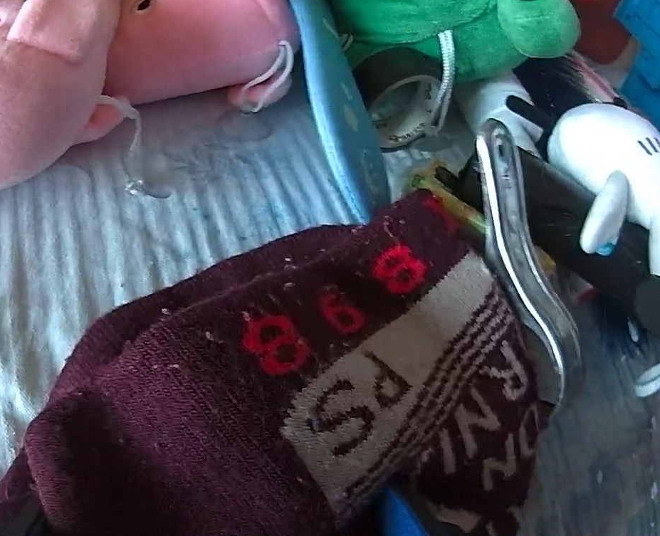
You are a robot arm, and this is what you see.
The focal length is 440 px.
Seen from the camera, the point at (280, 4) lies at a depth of 17.2 cm.
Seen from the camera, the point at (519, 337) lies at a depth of 13.6 cm.
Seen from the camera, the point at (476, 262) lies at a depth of 14.4 cm.
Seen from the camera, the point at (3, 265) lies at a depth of 13.4 cm.
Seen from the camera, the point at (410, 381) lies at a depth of 10.9 cm.
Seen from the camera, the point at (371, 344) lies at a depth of 11.0 cm.
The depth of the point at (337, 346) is 10.4 cm.
